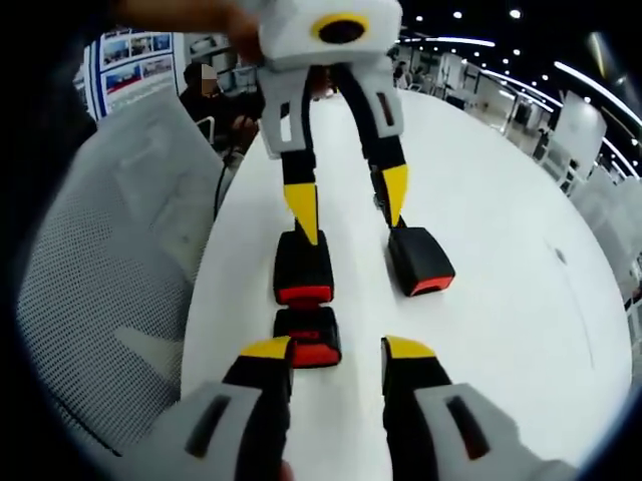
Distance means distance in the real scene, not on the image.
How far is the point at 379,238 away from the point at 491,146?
730 millimetres

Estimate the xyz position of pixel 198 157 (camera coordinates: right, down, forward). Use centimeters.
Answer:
(-18.9, -12.8, 24.8)

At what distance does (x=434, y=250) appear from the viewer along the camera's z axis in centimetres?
19.1

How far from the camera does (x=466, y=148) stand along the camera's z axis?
47.6 centimetres

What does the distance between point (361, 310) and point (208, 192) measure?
25.7cm

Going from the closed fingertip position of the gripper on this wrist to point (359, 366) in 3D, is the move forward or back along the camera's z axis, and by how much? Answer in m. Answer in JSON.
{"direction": "forward", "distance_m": 0.025}

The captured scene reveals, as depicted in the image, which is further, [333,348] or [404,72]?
[404,72]

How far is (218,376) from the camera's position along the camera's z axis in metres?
0.136

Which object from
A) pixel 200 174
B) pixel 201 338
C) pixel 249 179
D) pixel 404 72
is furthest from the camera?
pixel 404 72

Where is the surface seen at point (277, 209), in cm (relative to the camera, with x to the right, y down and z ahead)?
(-6.5, -4.5, 26.4)

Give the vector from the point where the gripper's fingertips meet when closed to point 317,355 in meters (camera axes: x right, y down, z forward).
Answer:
(-0.011, 0.015, 0.008)

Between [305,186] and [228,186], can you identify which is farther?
[228,186]

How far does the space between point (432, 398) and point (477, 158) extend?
2.010ft

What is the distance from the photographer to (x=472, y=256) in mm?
226

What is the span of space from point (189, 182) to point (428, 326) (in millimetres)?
327

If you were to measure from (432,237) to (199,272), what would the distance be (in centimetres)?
25.3

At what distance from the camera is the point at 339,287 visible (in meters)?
0.198

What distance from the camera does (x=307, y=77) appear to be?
0.347ft

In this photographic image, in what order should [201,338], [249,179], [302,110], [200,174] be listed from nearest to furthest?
[302,110] → [201,338] → [200,174] → [249,179]

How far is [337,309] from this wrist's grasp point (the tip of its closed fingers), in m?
0.058

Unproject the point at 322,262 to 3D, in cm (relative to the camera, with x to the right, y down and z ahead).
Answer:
(-0.4, 1.4, 17.8)

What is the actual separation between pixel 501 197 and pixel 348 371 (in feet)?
1.431

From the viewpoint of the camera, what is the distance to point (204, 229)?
0.803 feet

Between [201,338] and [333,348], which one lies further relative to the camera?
[201,338]

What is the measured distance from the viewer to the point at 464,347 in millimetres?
155

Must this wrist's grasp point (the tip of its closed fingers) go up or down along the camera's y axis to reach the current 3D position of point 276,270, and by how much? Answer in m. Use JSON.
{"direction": "up", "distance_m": 0.041}

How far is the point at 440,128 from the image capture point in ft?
1.875
